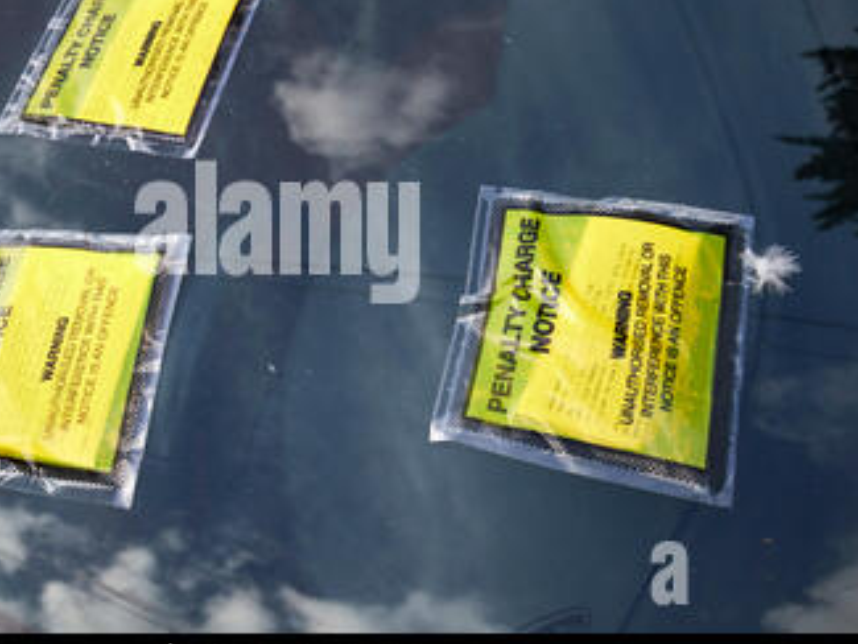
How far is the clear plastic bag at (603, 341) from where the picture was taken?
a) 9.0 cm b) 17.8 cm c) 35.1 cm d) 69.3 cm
d)
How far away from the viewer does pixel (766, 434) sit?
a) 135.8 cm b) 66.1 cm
b)
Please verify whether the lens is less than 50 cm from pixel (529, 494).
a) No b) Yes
a)
